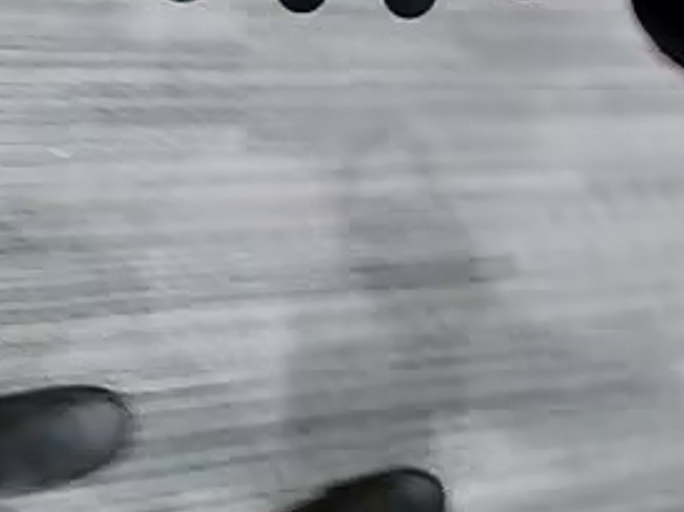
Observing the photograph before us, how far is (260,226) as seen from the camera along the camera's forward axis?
2.007ft

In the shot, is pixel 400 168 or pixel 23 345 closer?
pixel 23 345

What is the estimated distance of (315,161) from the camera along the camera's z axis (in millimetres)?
620

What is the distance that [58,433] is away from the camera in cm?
56.9

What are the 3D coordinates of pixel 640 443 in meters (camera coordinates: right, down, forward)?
(0.259, 0.161, 0.681)

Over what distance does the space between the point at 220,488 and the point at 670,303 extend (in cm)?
41.2

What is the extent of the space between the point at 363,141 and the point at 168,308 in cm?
19.8

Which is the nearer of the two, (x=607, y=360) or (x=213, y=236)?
(x=213, y=236)

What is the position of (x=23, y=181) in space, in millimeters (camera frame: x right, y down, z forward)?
(-227, -56, 577)

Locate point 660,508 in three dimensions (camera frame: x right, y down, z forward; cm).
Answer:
(27.6, 21.7, 68.4)

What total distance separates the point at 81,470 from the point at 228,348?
0.414 ft

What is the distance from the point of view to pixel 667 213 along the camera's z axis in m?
0.692

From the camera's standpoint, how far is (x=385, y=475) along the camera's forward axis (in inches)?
24.64

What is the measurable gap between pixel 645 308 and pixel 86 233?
470mm

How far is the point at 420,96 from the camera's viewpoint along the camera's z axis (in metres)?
0.639

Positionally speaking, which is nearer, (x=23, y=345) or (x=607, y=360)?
(x=23, y=345)

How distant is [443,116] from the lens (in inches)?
25.33

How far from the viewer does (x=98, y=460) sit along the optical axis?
580 millimetres

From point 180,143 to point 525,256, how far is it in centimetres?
29.8

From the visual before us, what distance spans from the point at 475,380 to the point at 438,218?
0.137 meters

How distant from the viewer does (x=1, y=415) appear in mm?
567
